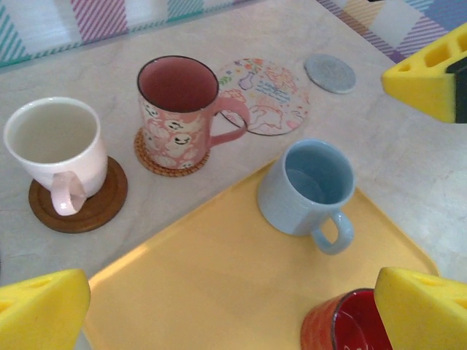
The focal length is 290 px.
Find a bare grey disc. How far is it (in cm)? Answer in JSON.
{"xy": [330, 73], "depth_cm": 56.2}
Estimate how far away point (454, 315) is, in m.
0.063
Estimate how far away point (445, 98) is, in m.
0.134
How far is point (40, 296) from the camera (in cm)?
7.1
